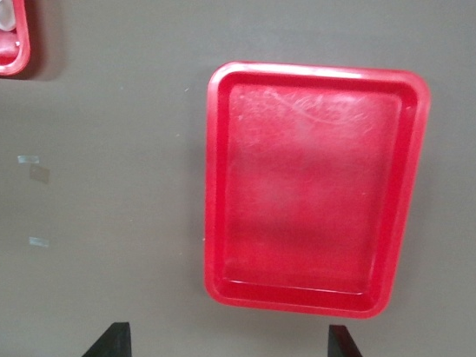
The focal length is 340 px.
From the fingertips, how far forward (along the gripper axis) is the red tray located at x=314, y=147? Round it. Say it as you would aloud. -> Twenty-nine centimetres
Where do I need to move, side to side and up and down, to be pointing at the red tray located at x=314, y=147? Round it. Say it as you would aloud. -> Right nine centimetres, then up eleven centimetres
